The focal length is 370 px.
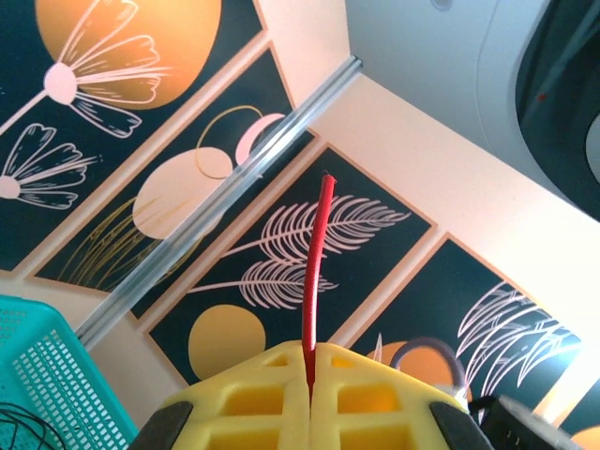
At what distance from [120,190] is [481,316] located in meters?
0.729

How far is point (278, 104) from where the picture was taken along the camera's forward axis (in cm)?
85.5

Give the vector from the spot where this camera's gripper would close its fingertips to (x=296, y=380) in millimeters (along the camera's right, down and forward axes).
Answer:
(-2, -5, -22)

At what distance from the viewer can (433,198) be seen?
0.811m

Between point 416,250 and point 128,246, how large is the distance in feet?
2.021

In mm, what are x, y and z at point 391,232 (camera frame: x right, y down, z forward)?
(203, 11, 809)

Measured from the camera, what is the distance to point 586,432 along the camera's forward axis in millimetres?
636

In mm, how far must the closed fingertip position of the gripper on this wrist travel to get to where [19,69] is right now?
535

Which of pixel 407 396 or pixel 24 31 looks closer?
pixel 407 396

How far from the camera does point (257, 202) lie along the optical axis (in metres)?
0.897

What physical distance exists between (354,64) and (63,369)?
2.895 ft

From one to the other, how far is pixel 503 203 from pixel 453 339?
30.4 centimetres

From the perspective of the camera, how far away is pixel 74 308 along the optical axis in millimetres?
798

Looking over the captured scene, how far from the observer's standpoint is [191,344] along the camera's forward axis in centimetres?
82.7

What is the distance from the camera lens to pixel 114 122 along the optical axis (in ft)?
1.905

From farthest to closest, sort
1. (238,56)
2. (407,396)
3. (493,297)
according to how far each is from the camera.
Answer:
(493,297) > (238,56) > (407,396)

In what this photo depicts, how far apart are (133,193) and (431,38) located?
0.737 meters

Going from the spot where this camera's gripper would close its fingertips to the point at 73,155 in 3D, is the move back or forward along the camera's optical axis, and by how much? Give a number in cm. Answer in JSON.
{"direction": "forward", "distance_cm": 47.2}

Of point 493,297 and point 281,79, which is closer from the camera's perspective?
point 493,297

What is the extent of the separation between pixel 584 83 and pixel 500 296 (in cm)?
49.4

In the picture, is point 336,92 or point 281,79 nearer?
point 281,79

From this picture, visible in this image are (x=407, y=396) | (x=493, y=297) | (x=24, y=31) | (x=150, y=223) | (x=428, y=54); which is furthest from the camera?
(x=428, y=54)

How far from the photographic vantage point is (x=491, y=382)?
0.686 m

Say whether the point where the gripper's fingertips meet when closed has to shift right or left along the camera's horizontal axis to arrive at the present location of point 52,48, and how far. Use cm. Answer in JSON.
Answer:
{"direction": "left", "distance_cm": 30.5}

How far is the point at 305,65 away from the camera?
2.718 ft

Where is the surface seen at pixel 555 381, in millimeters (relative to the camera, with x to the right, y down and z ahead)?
(467, 279, 666)

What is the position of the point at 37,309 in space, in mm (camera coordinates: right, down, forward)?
(-436, 138, 612)
